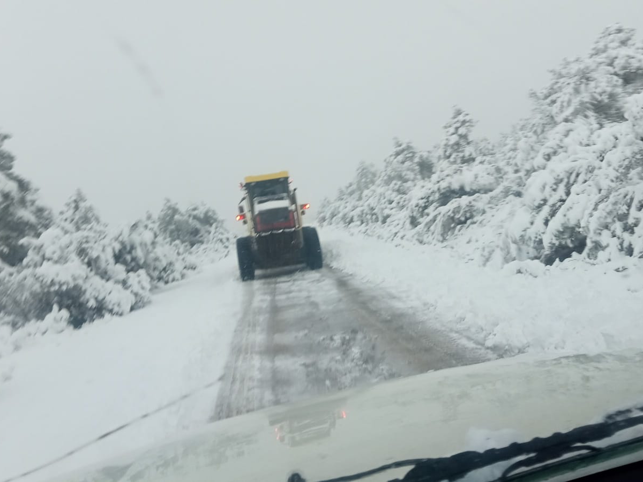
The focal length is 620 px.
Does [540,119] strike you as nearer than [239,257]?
Yes

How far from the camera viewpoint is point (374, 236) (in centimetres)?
2168

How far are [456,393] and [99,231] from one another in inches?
473

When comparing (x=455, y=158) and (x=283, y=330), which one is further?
(x=455, y=158)

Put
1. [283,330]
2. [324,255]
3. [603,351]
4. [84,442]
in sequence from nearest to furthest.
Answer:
[603,351] < [84,442] < [283,330] < [324,255]

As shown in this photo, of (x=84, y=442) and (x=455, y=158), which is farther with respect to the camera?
(x=455, y=158)

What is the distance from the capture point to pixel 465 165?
17.0 metres

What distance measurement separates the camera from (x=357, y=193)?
2377cm

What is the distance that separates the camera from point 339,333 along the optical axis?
26.2 ft

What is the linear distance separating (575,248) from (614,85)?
3217mm

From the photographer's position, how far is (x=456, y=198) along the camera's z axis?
1606 cm

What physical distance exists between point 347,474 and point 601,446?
1.10m

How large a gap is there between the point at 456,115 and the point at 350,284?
791cm

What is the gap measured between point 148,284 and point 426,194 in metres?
7.68

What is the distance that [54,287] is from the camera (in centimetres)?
1170

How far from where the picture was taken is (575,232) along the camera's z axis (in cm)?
1001

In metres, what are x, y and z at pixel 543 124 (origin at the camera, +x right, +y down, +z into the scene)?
(4.78, -2.52, 13.21)

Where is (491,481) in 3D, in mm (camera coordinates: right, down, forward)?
(681, 967, 2466)

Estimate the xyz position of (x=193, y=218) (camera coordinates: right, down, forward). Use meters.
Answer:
(-4.86, -0.84, 23.93)

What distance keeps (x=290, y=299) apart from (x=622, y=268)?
18.7 feet

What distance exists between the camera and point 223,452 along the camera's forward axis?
3.35 metres

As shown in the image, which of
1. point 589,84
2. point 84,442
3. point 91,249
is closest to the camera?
point 84,442

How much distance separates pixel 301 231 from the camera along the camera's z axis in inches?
638
